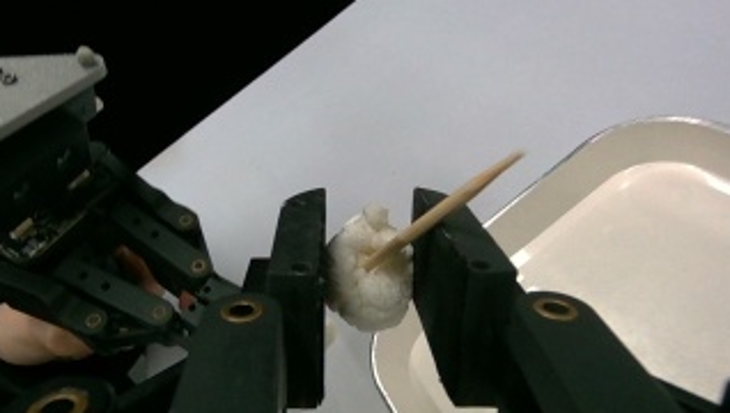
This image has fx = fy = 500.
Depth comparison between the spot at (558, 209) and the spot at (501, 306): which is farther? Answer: the spot at (558, 209)
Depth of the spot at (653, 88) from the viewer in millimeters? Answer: about 229 mm
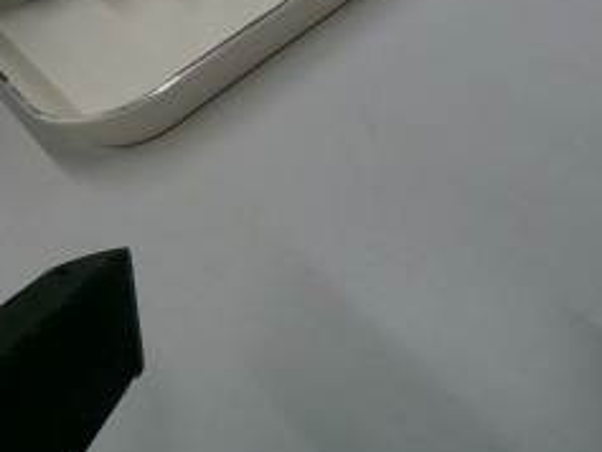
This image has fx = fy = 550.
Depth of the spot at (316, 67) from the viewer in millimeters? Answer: about 180 mm
